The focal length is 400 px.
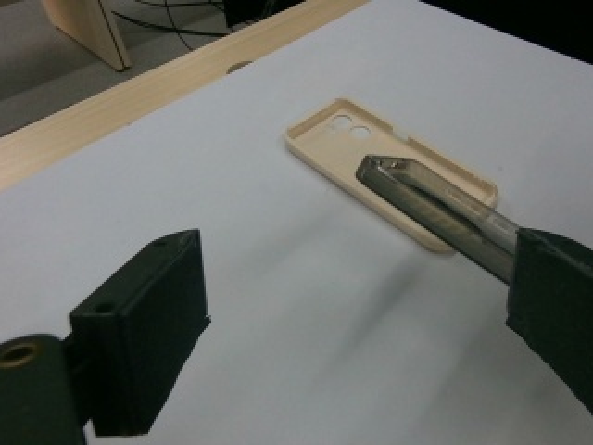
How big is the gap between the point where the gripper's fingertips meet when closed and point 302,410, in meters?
0.14

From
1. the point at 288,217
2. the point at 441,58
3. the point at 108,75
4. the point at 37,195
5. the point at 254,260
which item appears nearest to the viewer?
the point at 254,260

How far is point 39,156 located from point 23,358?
37.5 centimetres

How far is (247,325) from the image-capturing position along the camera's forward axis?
0.802 ft

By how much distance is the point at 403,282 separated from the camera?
0.26 meters

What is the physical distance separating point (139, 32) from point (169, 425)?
1981mm

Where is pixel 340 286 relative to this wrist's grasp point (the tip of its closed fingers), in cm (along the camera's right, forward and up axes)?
(1.1, 14.7, -3.4)

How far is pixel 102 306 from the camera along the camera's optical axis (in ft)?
0.23

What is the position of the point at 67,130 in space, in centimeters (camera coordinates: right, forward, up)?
(-21.8, 39.9, 8.8)

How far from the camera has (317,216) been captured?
0.30 metres

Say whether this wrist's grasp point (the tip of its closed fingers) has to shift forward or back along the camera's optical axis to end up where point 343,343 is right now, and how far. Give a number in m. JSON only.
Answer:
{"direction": "forward", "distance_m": 0.123}

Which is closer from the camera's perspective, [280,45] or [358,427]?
[358,427]

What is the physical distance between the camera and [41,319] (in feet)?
0.82

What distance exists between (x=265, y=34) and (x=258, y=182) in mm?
282

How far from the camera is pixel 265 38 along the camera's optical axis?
50.5cm

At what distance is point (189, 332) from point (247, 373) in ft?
0.49

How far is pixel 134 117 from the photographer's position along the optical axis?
409mm

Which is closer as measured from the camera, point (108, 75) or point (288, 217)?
point (288, 217)

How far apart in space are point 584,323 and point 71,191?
1.107ft

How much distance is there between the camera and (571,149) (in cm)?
33.3

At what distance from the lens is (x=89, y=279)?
0.27 meters

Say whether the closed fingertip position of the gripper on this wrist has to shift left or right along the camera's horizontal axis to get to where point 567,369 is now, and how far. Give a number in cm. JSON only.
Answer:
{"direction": "right", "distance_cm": 3.6}

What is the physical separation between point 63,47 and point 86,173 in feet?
5.96

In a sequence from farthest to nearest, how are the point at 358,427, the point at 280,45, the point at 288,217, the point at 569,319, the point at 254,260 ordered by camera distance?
1. the point at 280,45
2. the point at 288,217
3. the point at 254,260
4. the point at 358,427
5. the point at 569,319

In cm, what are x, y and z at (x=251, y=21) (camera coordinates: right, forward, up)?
(-18.1, 163.7, 81.3)

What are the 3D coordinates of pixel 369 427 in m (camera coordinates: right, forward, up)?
(0.038, 0.206, -0.107)

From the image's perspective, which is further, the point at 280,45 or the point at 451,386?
the point at 280,45
